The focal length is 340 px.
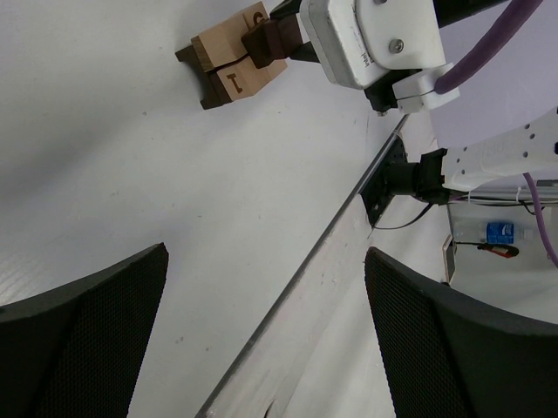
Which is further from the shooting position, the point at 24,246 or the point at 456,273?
the point at 456,273

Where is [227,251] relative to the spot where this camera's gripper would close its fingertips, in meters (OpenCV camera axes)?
(-0.050, 0.028, 0.237)

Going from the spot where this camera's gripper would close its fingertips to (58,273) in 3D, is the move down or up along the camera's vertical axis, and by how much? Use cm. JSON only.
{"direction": "down", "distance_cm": 3.0}

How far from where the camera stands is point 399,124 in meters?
0.72

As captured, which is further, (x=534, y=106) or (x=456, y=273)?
(x=456, y=273)

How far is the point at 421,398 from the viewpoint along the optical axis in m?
0.09

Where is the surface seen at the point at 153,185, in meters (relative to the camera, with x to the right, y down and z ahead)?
(-0.115, -0.023, 0.315)

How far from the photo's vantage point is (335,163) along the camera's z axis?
54.2 cm

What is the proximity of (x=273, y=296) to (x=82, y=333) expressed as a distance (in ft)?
1.23

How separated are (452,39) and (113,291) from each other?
820 mm

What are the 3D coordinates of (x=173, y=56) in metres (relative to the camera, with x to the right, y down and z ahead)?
(-0.099, -0.147, 0.322)

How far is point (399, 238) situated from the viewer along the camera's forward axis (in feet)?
2.47

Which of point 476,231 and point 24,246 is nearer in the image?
point 24,246

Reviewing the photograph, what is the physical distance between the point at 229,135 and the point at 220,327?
216 mm

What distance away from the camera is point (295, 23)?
279 millimetres

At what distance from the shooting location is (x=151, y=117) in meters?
0.31

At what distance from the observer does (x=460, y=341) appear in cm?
6.9

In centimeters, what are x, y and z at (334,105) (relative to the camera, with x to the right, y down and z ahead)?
(8.8, -16.5, 53.2)

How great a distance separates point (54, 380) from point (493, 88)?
87.9 centimetres

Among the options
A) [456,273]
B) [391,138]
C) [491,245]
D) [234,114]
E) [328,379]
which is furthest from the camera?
[456,273]

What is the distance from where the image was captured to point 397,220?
29.18 inches

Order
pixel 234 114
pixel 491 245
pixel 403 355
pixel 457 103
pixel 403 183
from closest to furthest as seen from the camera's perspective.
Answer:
pixel 403 355 → pixel 234 114 → pixel 403 183 → pixel 457 103 → pixel 491 245

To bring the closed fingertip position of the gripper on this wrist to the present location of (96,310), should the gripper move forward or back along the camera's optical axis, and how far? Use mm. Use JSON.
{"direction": "back", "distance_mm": 56}

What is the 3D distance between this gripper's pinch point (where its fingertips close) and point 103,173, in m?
0.20

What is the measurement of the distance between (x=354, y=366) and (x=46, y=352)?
2.109 feet

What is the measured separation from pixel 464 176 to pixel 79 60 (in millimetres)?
494

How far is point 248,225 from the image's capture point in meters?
0.41
